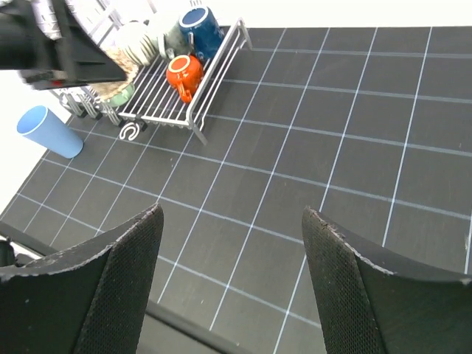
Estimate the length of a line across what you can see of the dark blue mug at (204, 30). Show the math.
Real size ≈ 8.0 cm
Endpoints: (188, 41), (218, 23)
Size in pixels = √((218 - 188)² + (41 - 23)²) = 35 px
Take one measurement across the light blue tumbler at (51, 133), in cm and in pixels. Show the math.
Real size ≈ 7.2 cm
Endpoints: (44, 146), (59, 119)
Size in pixels = √((59 - 44)² + (146 - 119)²) = 31 px
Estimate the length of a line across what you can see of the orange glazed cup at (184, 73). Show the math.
Real size ≈ 8.0 cm
Endpoints: (176, 89), (193, 56)
Size in pixels = √((193 - 176)² + (89 - 56)²) = 37 px
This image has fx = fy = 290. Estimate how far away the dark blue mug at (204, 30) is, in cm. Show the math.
Depth = focal length · real size / size in pixels = 290 · 8.0 / 35 = 66.3 cm
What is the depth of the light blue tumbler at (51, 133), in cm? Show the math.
Depth = focal length · real size / size in pixels = 290 · 7.2 / 31 = 67.4 cm
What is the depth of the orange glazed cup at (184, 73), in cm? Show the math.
Depth = focal length · real size / size in pixels = 290 · 8.0 / 37 = 62.7 cm
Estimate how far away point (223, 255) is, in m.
0.502
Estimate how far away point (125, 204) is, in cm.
61.9
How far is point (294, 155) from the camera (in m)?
0.550
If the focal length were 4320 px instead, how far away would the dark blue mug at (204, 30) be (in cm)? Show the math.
Depth = focal length · real size / size in pixels = 4320 · 8.0 / 35 = 987.4 cm
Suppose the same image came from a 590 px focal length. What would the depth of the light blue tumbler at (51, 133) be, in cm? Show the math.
Depth = focal length · real size / size in pixels = 590 · 7.2 / 31 = 137.0 cm
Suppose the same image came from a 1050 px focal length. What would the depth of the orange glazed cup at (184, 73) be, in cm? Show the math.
Depth = focal length · real size / size in pixels = 1050 · 8.0 / 37 = 227.0 cm
